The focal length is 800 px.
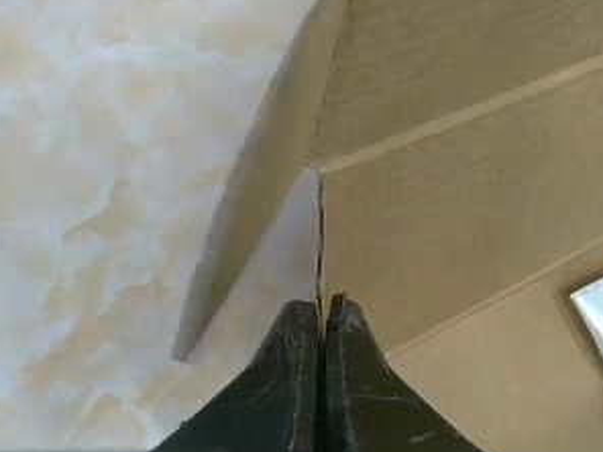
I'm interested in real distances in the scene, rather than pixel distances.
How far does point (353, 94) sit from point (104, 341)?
165 mm

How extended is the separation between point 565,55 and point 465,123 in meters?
0.021

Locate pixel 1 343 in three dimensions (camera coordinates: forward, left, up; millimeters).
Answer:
(250, 93, -36)

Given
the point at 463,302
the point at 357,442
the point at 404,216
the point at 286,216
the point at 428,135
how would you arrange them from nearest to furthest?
the point at 357,442
the point at 428,135
the point at 404,216
the point at 463,302
the point at 286,216

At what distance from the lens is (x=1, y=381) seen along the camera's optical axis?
0.811 feet

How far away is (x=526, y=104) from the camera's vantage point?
0.146m

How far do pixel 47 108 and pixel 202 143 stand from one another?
5.3cm

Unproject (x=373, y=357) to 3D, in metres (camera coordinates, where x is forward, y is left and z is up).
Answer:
(0.113, -0.010, -0.019)

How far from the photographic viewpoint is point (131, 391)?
9.98 inches

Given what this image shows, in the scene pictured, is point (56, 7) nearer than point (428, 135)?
No

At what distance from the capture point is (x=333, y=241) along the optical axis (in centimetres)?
15.2

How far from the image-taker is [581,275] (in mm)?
282

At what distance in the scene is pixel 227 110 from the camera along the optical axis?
0.921 feet

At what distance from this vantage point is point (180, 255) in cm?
26.6

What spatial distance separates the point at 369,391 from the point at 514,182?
87mm

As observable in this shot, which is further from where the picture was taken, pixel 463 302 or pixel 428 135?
pixel 463 302

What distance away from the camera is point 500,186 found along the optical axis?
0.556 feet
